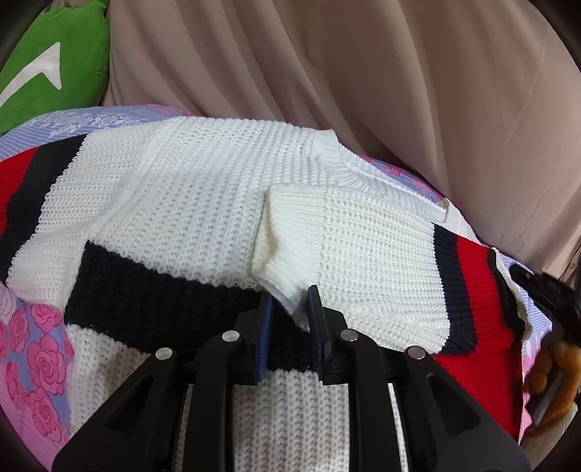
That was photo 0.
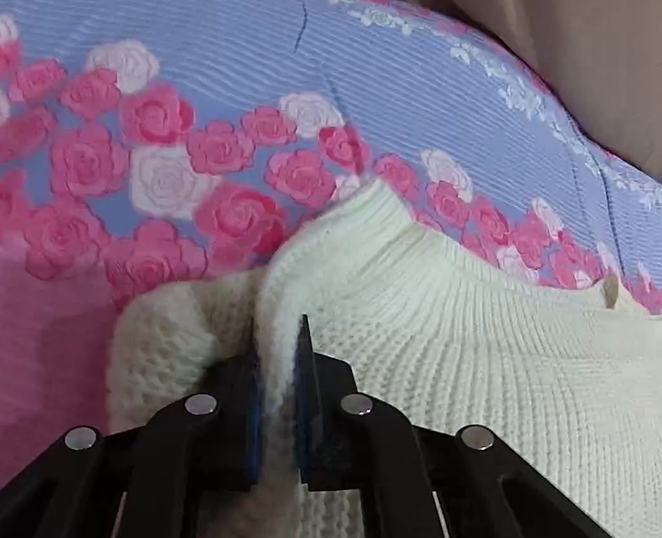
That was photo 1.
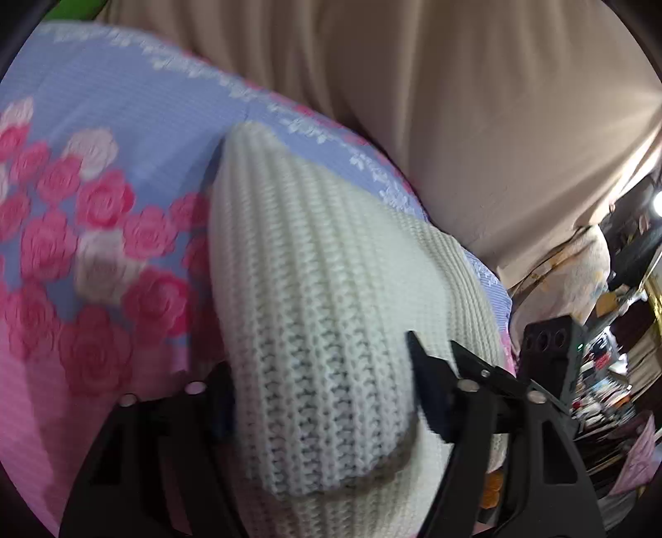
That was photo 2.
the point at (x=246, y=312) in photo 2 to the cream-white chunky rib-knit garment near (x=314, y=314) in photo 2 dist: 26 mm.
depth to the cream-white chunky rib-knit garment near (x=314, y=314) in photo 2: 87 mm.
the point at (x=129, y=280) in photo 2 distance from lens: 84 mm.
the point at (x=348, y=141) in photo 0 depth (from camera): 272 mm.
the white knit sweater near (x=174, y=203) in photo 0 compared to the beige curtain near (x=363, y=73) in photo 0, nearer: The white knit sweater.
